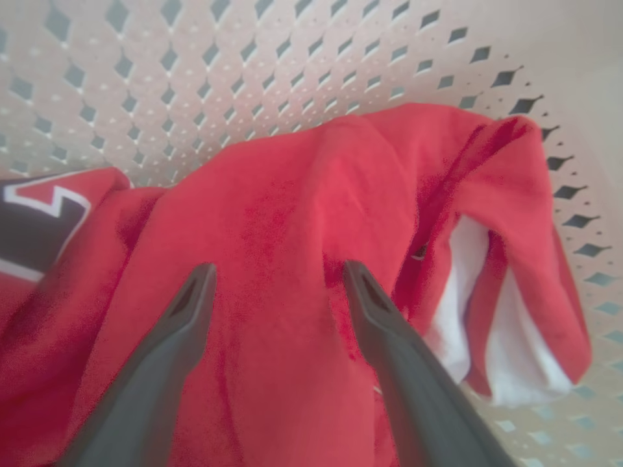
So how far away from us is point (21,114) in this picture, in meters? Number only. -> 0.09
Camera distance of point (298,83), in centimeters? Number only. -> 13
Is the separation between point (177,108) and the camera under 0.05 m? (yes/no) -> no
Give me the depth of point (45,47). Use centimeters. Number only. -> 8
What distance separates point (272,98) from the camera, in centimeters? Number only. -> 14
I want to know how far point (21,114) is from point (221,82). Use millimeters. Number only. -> 68
